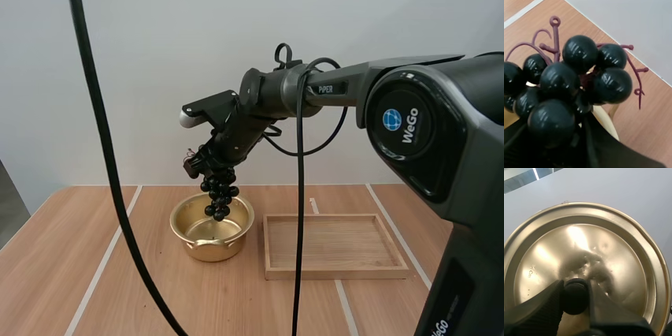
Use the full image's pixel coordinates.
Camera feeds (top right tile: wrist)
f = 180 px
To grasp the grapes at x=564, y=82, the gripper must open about 2.1 centimeters.
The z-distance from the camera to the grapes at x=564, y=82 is 9.5 centimeters.
